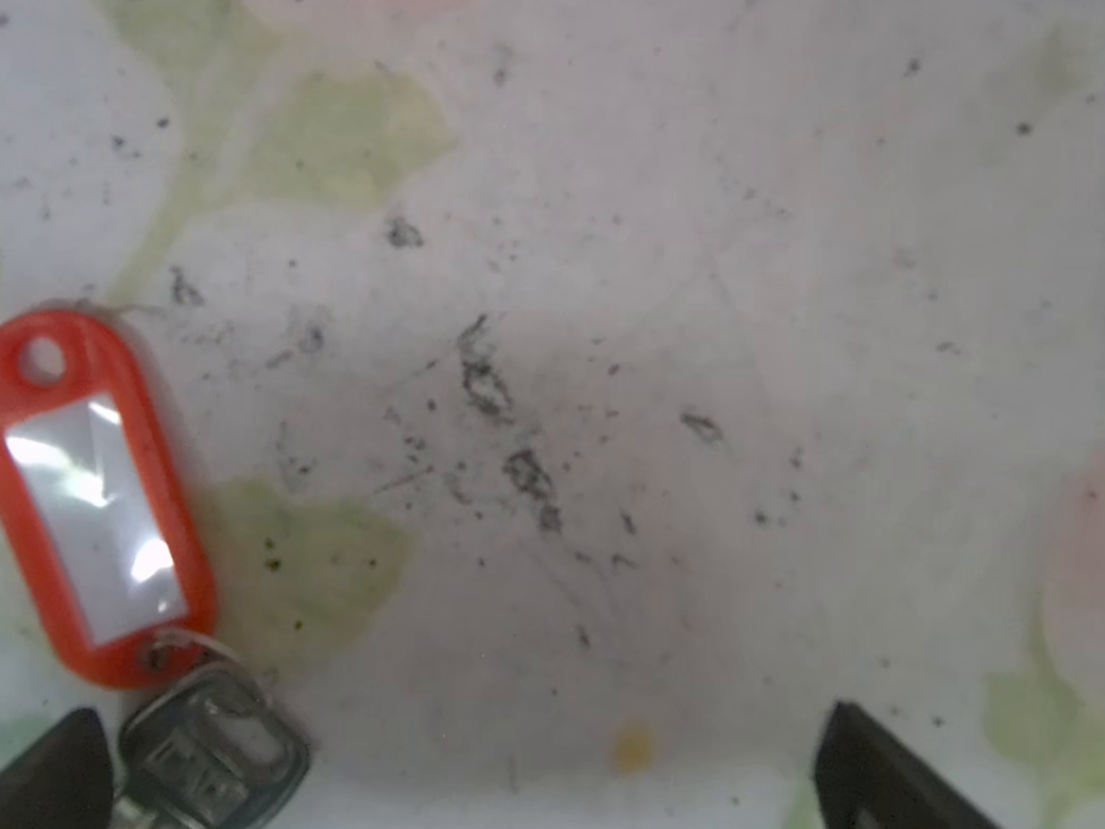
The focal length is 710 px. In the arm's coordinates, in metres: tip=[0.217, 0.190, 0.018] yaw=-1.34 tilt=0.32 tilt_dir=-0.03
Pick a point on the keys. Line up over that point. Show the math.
Keys: pixel (213, 757)
Spot straight below the gripper: (446, 689)
Error right in the image: about -0.033 m
Error up in the image: about -0.006 m
Image right, in the arm's axes = (cos(yaw), sin(yaw)) = (cos(-1.34), sin(-1.34)) = (0.229, -0.973)
Image up, in the arm's axes = (-sin(yaw), cos(yaw)) = (0.973, 0.229)
Move = error right * image right + error up * image up = -0.033 * (0.229, -0.973) + (-0.006) * (0.973, 0.229) = (-0.013, 0.031) m
Goal = tip + move = (0.217, 0.190) + (-0.013, 0.031) = (0.204, 0.221) m
Length of the move = sqrt((-0.013)^2 + 0.031^2) = 0.034 m
Lined up already (within 0.02 m)? 0.034 >= 0.02, so no
